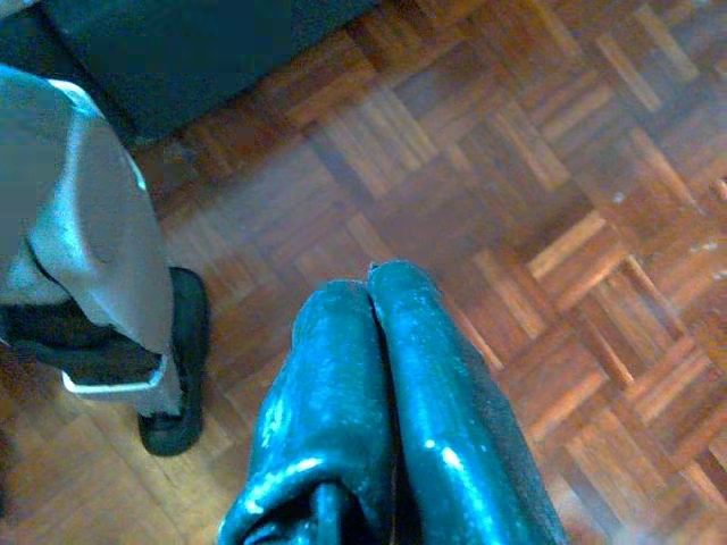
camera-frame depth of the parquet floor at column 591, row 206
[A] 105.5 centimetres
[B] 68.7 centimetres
B
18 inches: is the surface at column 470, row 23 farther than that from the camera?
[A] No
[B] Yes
B
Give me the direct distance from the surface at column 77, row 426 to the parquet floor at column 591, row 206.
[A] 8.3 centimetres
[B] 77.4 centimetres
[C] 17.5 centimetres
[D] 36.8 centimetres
B
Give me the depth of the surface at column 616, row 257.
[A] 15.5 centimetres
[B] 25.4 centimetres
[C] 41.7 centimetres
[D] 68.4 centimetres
D
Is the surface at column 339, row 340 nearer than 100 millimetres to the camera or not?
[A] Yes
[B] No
A
